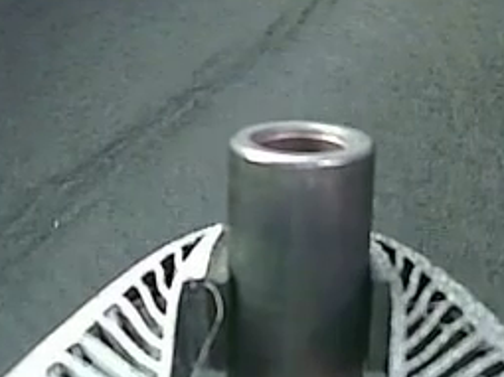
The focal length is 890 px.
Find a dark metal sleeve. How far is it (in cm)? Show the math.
Location: (301, 176)
Opposite edges: (229, 269), (367, 273)
Apparent span = sqrt((367 - 229)**2 + (273 - 269)**2) = 138 px
Physical span ~ 1.9 cm
Distance from the camera = focal length * physical span / apparent span = 890 * 1.9 / 138 = 12.3 cm
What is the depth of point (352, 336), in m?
0.124
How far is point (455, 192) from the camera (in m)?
0.281
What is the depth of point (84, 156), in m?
0.293
